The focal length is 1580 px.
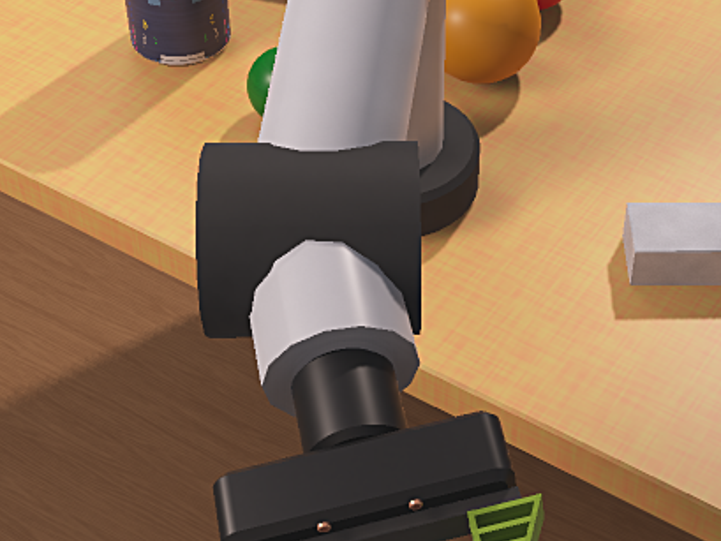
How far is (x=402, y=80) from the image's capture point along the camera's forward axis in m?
0.69

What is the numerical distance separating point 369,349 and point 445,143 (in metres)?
0.34

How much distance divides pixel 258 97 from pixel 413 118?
5.04 inches

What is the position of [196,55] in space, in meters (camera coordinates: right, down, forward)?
(-0.107, -0.141, 1.049)

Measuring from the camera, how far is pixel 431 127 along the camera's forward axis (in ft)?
3.00

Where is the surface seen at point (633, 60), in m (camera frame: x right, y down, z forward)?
(0.184, -0.142, 1.056)

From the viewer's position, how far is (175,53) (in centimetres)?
104.5

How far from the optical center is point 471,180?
93.8 centimetres

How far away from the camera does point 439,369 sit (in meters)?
0.87

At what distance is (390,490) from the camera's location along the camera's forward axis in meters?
0.58

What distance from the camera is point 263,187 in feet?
2.10

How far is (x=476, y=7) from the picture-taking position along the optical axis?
38.92 inches
